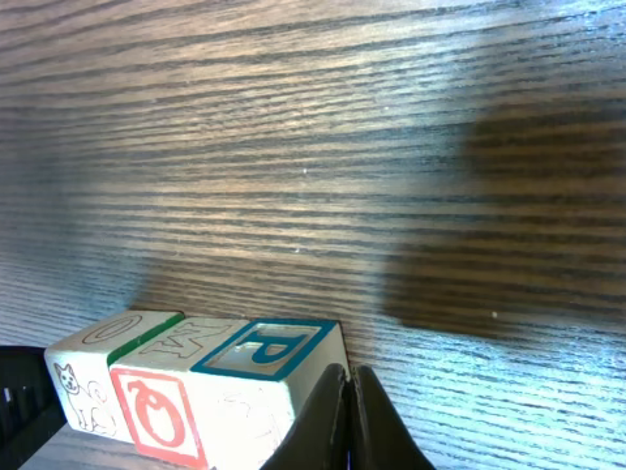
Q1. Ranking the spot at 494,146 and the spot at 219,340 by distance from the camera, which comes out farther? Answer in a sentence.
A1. Between the spot at 494,146 and the spot at 219,340, the object deeper in the scene is the spot at 219,340.

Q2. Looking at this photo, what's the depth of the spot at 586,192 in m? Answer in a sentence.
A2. From the look of it, the spot at 586,192 is 0.080m from the camera.

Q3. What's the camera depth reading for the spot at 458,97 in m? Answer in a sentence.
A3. Looking through the camera, the spot at 458,97 is about 0.087m away.

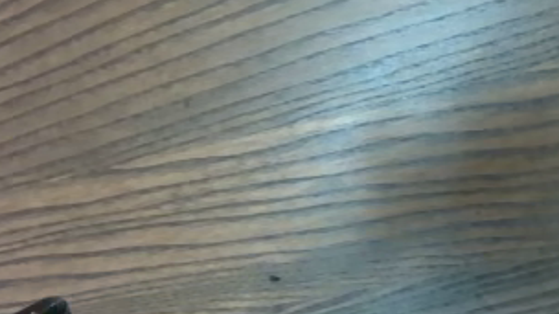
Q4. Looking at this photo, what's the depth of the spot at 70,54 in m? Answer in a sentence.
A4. From the look of it, the spot at 70,54 is 0.273m from the camera.

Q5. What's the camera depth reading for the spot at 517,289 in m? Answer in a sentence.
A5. Looking through the camera, the spot at 517,289 is about 0.229m away.

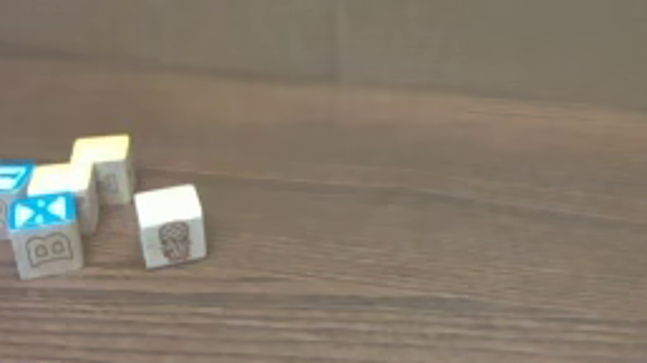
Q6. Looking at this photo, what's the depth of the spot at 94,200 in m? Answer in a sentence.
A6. From the look of it, the spot at 94,200 is 0.477m from the camera.

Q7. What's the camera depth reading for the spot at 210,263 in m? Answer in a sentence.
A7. Looking through the camera, the spot at 210,263 is about 0.450m away.

